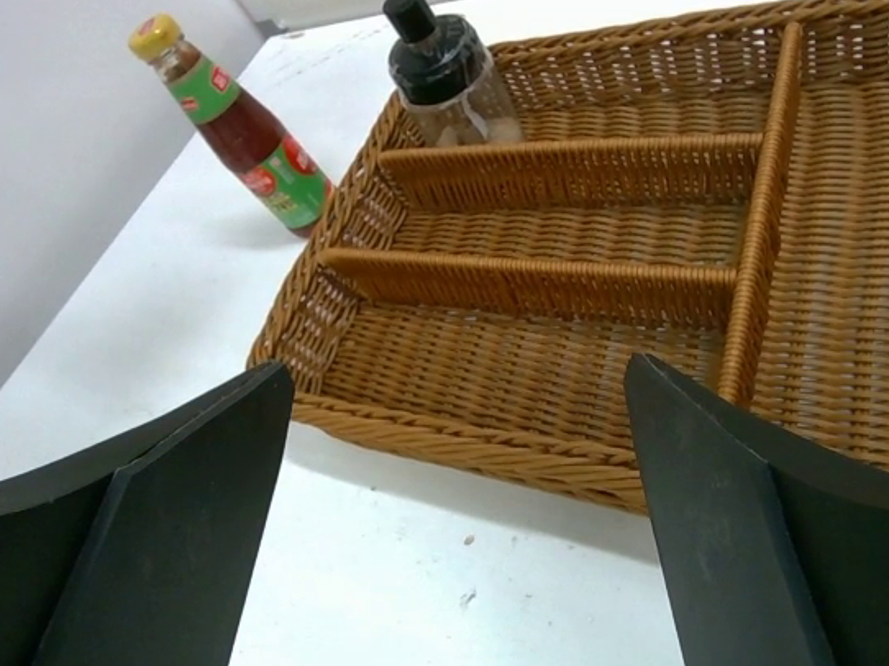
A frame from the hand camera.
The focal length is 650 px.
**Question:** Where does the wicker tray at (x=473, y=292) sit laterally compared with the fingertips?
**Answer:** 0.3 centimetres right

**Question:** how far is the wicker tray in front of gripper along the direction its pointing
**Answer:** 16.0 centimetres

